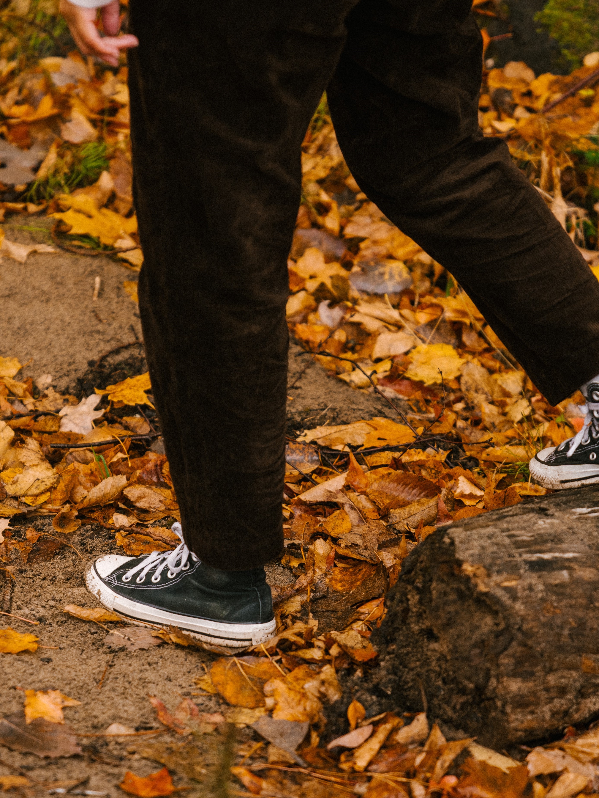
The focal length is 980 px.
What's the minimum gripper opening that fits around the brown dried leaf near (243, 679) in m?
0.06
Which of these two is the bigger thing: the black high-top sneaker near (186, 595), the brown dried leaf near (243, 679)?
black high-top sneaker
how long is the white rubber sole near (180, 621) actually, not in the image
I need it in m.
0.24
Distance, the white shoelace near (163, 562) to the brown dried leaf near (243, 679) in m?
0.22
